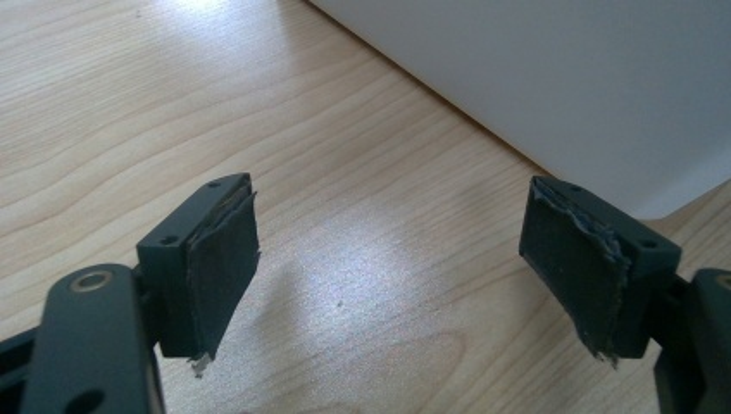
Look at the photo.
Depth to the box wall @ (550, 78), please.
About 4.6 inches from the camera.

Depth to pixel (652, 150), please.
About 4.1 inches from the camera.

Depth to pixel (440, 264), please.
About 4.9 inches from the camera.

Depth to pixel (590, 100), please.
About 4.3 inches from the camera.

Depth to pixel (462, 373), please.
About 4.2 inches from the camera.

